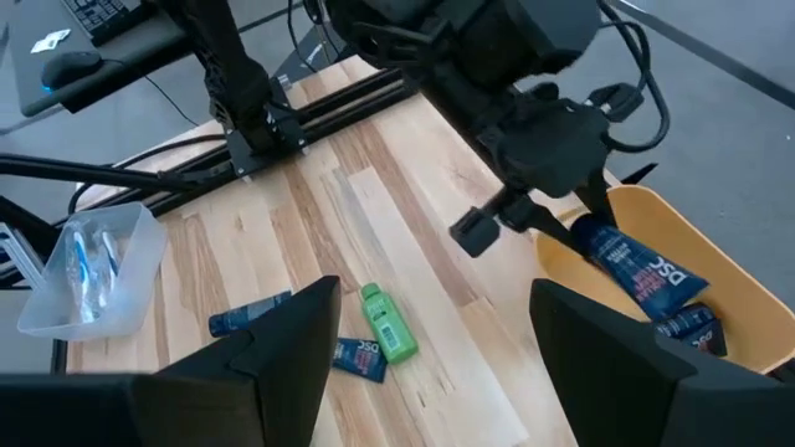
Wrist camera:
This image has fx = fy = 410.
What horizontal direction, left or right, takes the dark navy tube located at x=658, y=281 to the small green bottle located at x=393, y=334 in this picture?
Left.
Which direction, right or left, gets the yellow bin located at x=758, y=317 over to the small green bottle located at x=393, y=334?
Left.
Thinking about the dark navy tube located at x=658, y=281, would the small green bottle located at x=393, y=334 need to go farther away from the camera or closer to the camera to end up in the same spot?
Closer.
